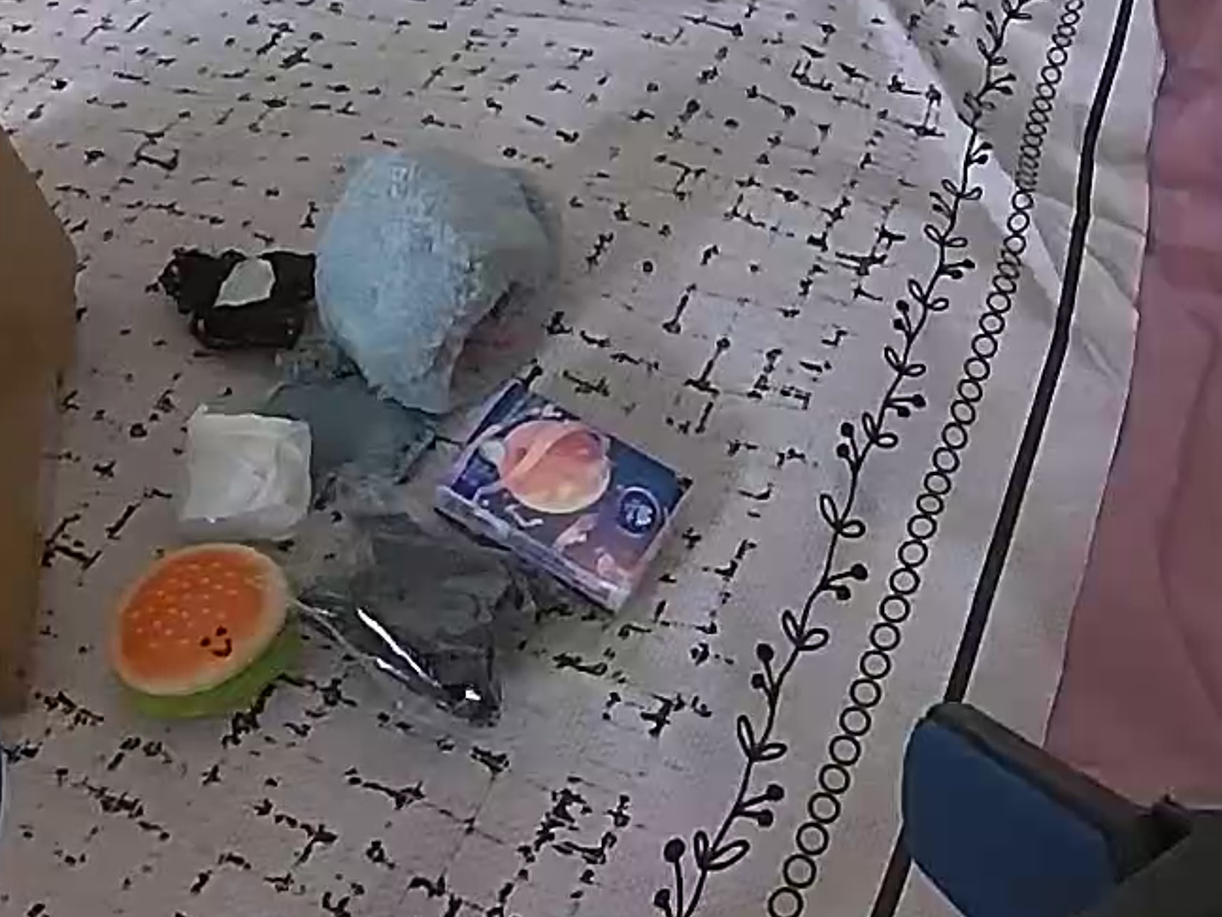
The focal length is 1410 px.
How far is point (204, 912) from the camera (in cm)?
37.7
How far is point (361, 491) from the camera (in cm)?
46.9
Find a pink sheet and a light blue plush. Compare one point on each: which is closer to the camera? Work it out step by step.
Pink sheet: pixel (1207, 646), depth ~ 39.6 cm
Light blue plush: pixel (430, 238), depth ~ 45.5 cm
Depths: 39.6 < 45.5
Closer to the camera: pink sheet
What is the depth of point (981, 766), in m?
0.11
